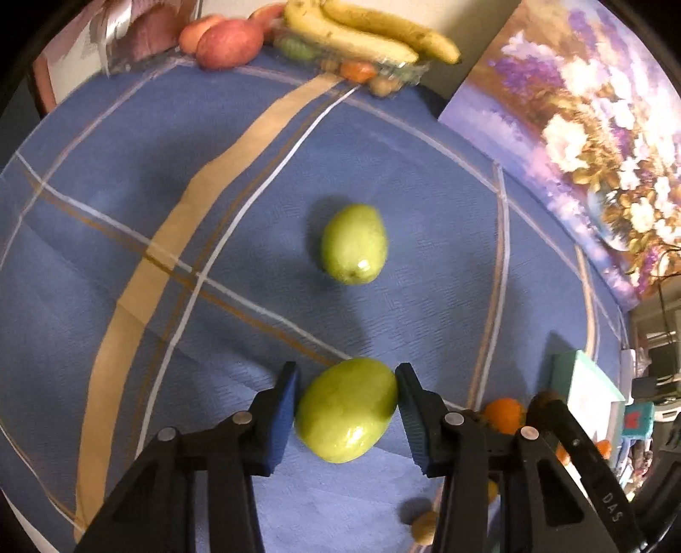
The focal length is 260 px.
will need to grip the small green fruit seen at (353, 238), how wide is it Something like 36 millimeters.
